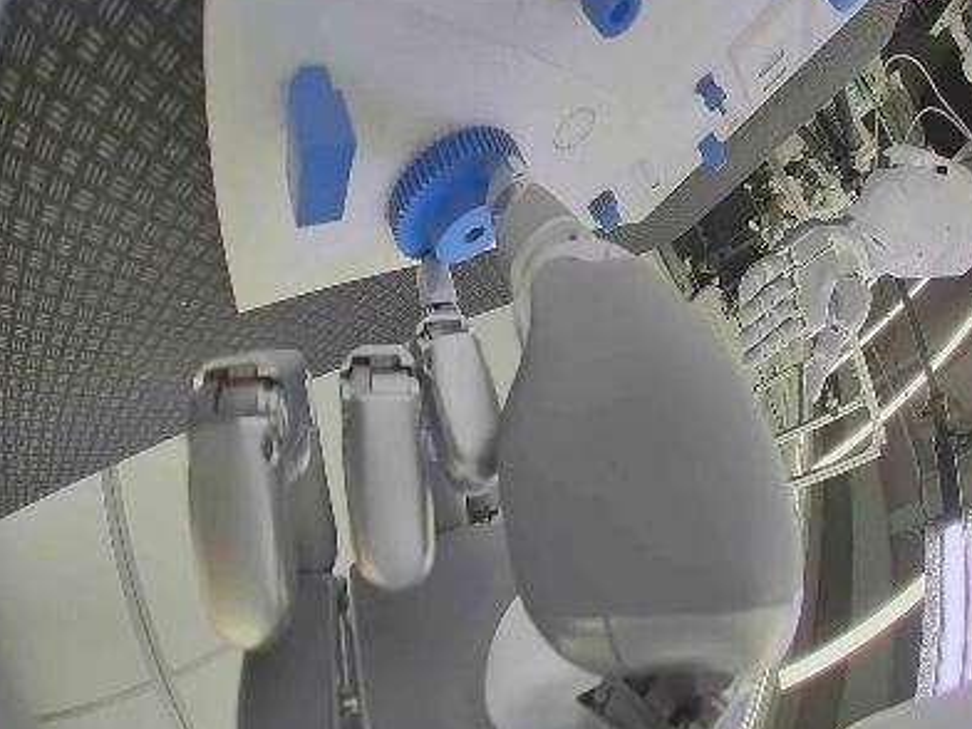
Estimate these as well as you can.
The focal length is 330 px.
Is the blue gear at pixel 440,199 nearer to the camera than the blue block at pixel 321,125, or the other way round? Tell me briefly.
The blue block is nearer.
